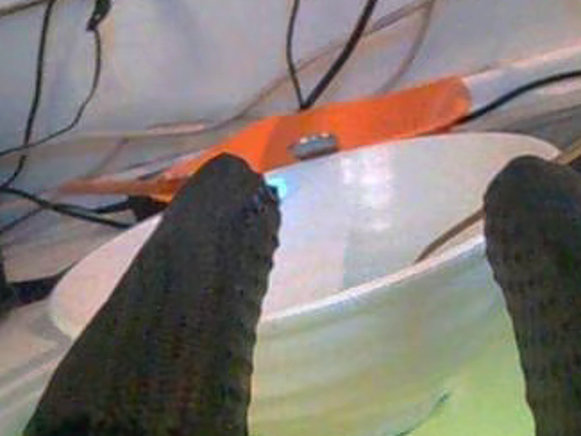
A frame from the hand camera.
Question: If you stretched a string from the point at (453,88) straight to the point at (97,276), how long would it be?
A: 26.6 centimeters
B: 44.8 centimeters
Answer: A

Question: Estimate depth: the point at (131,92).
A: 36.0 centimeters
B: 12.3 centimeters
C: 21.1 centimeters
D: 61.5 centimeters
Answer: D

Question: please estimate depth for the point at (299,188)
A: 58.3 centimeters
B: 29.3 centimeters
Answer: B

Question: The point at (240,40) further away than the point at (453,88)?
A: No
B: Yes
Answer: B

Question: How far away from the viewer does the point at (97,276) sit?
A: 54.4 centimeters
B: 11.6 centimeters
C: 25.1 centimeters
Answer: C

